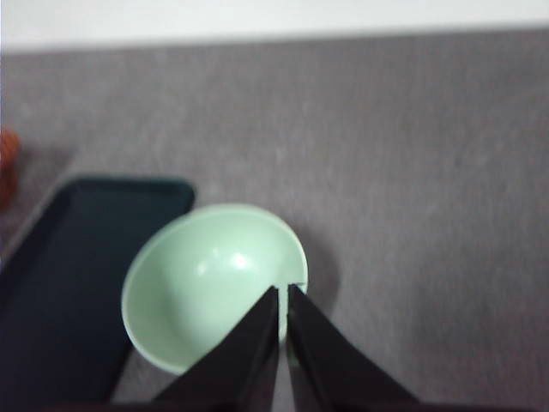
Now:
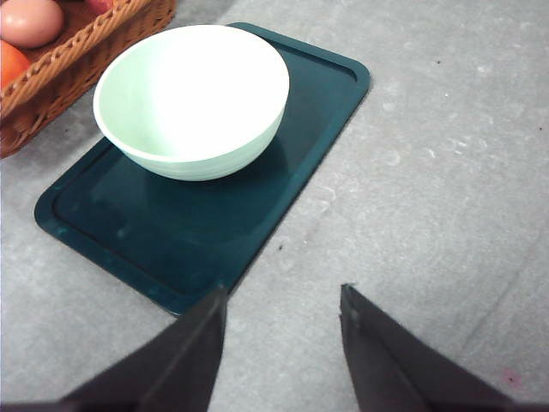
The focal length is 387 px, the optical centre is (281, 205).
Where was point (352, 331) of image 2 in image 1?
on the gripper
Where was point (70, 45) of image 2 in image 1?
out of view
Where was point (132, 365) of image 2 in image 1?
on the gripper
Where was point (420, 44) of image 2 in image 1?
[229, 146]
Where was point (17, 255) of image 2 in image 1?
out of view
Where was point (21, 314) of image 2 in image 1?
out of view
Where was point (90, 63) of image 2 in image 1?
out of view
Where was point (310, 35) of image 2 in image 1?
[139, 167]
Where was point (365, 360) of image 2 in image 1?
on the gripper
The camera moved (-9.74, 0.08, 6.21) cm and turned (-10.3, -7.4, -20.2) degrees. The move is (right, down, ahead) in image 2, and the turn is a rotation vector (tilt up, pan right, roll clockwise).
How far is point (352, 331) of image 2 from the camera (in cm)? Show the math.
Match in image 1: it moves with the camera, so can't triangulate
Estimated depth ≈ 10.5 cm
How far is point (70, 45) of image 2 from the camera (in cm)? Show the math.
Match in image 1: out of view, so can't triangulate
Estimated depth ≈ 29.4 cm
